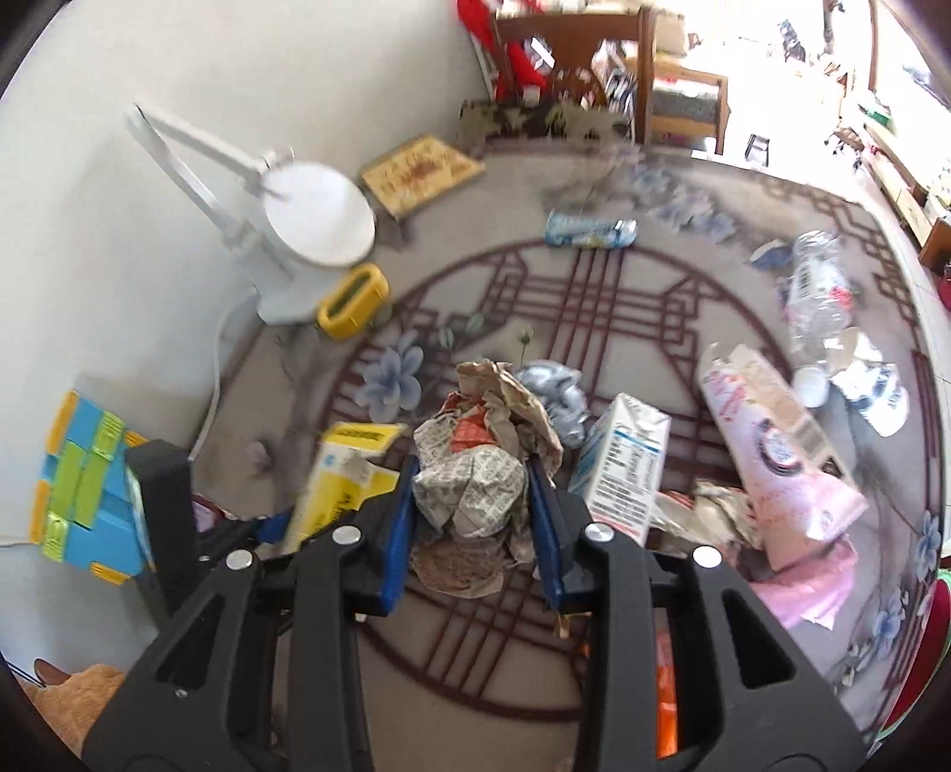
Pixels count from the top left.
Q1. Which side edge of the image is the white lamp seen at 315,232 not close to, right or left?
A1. Right.

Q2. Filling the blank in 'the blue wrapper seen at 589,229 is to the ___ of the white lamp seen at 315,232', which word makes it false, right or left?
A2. Left.

